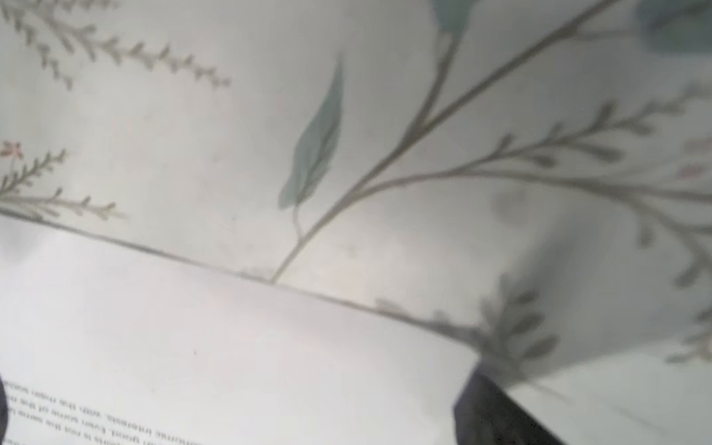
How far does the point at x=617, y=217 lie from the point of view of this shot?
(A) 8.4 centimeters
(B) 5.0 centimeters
(A)
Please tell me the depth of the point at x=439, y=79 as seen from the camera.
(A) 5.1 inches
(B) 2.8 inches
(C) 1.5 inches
(B)
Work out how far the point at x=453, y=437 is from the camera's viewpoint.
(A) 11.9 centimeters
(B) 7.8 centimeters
(A)
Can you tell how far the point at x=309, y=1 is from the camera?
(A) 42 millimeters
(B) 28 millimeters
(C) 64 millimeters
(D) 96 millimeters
(C)
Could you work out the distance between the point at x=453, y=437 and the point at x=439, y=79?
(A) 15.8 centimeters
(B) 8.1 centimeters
(B)
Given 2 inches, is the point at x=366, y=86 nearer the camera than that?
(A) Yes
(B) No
(B)
